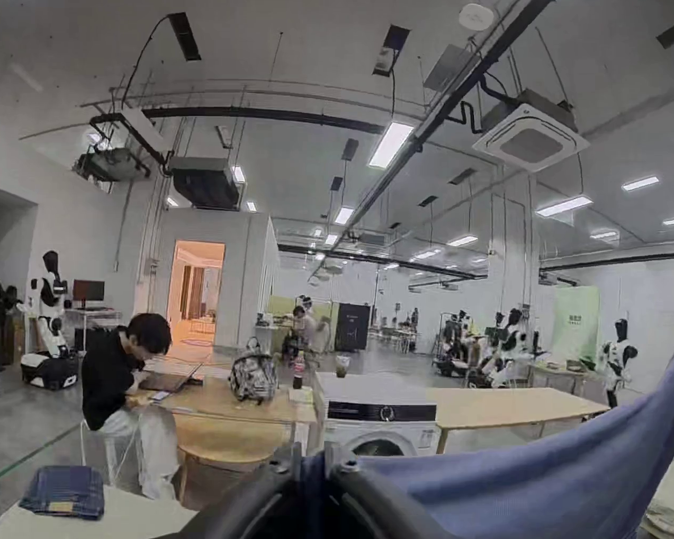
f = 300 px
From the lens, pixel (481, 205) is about 24.3 feet away.
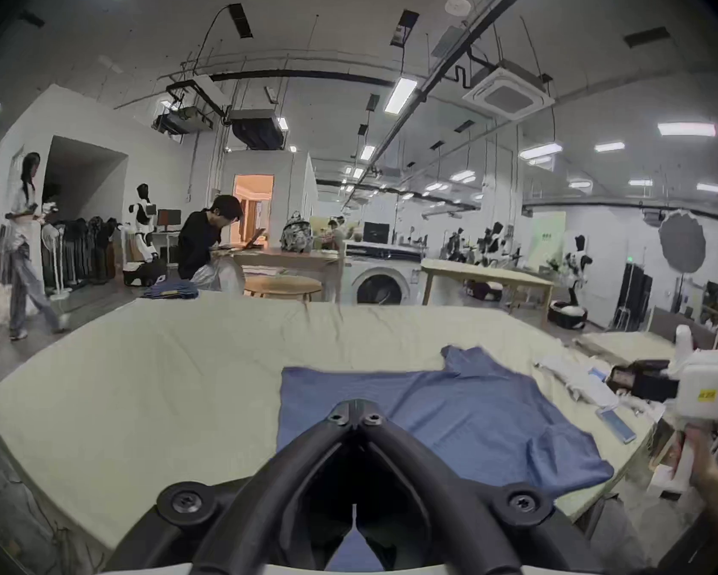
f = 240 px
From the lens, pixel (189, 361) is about 1.6 feet away.
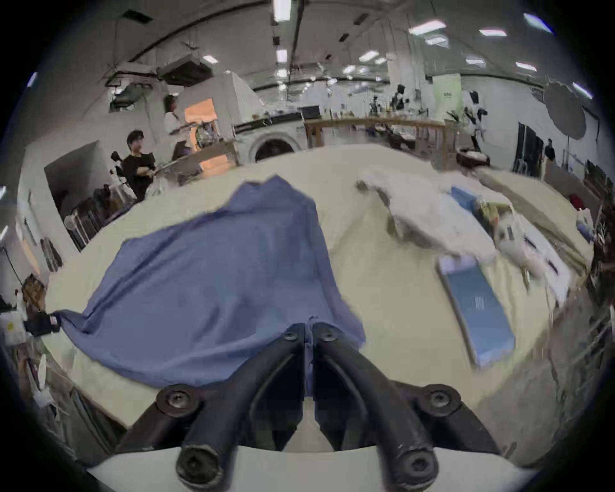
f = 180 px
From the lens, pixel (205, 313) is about 0.7 feet away.
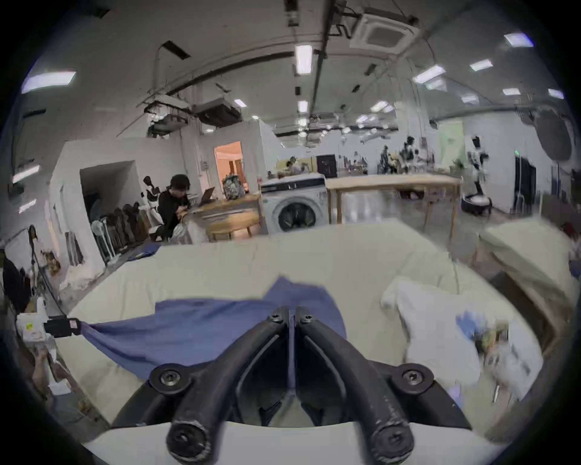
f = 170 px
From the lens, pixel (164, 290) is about 2.0 feet away.
